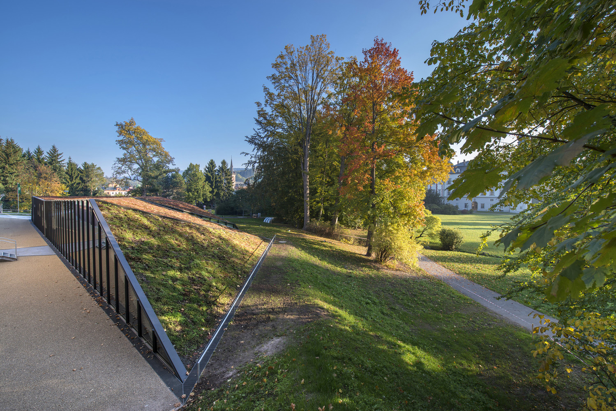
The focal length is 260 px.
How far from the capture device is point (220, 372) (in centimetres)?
424

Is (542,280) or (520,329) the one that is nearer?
(542,280)

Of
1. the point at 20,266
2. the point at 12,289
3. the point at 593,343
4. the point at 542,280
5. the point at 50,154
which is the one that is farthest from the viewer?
the point at 50,154

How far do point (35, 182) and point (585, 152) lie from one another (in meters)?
52.4

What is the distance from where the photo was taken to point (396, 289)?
1032 cm

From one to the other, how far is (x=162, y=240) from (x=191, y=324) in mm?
4300

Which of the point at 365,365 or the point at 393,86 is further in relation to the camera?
the point at 393,86

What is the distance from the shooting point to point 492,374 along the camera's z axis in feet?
17.7

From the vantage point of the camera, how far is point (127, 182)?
3734 cm

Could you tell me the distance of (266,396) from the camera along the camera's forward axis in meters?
3.69

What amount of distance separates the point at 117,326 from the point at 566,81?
763 centimetres

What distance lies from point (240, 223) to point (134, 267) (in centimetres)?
1731

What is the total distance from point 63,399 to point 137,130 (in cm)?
3931

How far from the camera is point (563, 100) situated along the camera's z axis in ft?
8.48

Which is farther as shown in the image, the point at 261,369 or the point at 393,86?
the point at 393,86

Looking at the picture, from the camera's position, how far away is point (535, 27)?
2.48m

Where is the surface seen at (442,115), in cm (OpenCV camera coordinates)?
(100, -66, 190)

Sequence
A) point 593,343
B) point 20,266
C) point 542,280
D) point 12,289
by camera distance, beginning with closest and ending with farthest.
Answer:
1. point 542,280
2. point 593,343
3. point 12,289
4. point 20,266

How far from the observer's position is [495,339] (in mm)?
7027

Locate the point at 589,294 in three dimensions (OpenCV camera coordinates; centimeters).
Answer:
(436, 139, 399)

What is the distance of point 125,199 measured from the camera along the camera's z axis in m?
13.1

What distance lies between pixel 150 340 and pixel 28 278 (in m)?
6.62

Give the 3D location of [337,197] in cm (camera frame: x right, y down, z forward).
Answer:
(235, -61, 2073)
